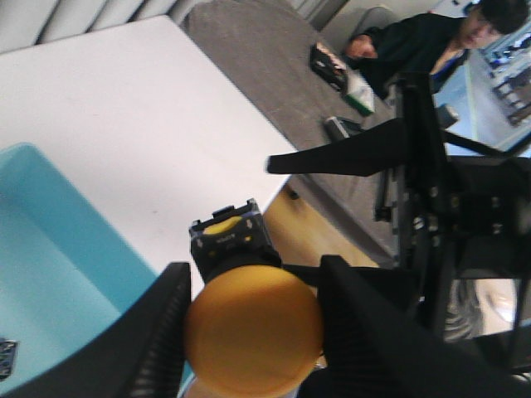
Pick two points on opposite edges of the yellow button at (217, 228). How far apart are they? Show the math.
True size ~ 1.3 cm
Opposite edges: (205, 233), (241, 219)
Size in pixels = sqrt((241 - 205)**2 + (233 - 219)**2) = 39 px
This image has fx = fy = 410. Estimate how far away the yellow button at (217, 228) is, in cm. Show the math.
Distance from the camera = focal length * true size / size in pixels = 410 * 1.3 / 39 = 13.7 cm
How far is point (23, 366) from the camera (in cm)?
42.4
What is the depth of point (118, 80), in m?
0.75
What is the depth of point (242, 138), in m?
0.92
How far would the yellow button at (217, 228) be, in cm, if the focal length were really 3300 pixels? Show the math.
Distance from the camera = focal length * true size / size in pixels = 3300 * 1.3 / 39 = 110.0 cm
